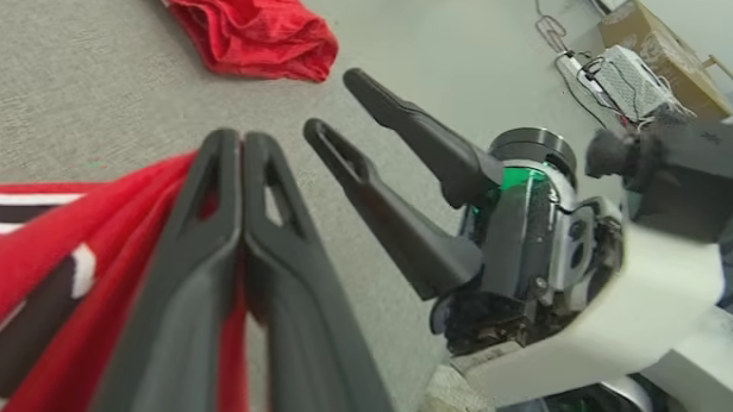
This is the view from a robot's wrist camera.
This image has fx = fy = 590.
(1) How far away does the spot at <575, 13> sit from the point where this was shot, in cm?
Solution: 333.0 cm
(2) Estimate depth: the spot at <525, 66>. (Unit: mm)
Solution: 2510 mm
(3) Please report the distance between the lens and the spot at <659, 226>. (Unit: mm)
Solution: 210 mm
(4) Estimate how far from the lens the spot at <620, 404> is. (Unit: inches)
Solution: 9.4 in
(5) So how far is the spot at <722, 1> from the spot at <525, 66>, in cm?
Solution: 162.9 cm
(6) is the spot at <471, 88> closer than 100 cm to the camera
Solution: no
